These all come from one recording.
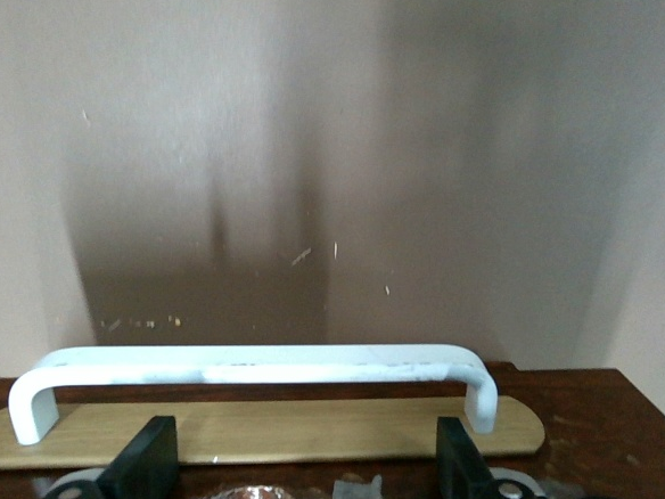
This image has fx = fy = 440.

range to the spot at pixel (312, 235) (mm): 290
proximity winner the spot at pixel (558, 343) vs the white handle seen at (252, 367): white handle seen at (252, 367)
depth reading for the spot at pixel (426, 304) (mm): 313
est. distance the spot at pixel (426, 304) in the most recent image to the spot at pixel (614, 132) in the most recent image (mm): 161
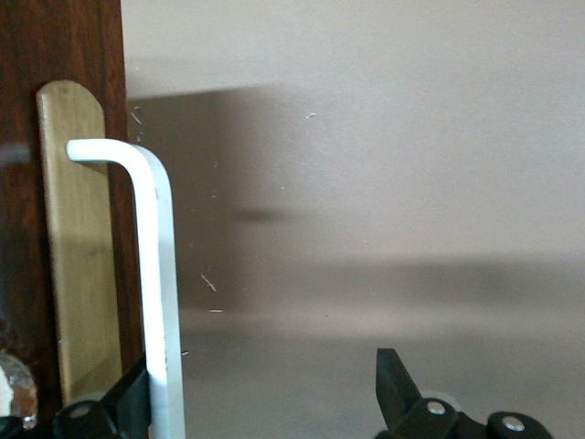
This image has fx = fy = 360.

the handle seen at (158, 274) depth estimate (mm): 120
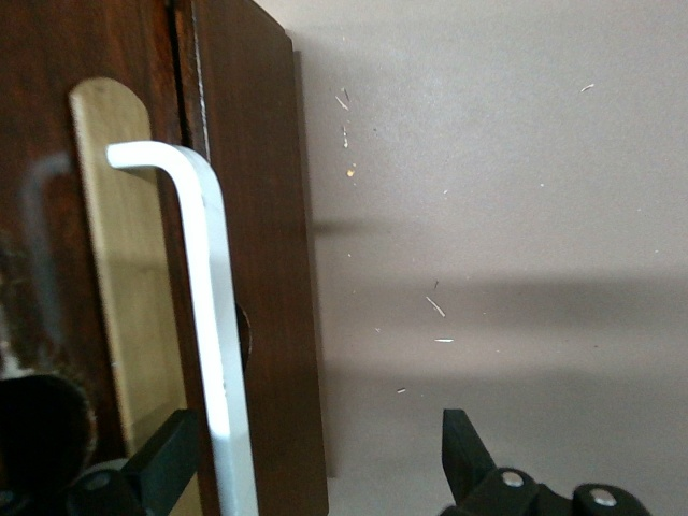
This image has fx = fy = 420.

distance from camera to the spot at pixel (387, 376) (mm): 284
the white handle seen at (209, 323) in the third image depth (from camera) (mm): 129
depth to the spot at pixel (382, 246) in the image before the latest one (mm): 252
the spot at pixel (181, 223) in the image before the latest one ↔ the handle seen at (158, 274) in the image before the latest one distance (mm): 167
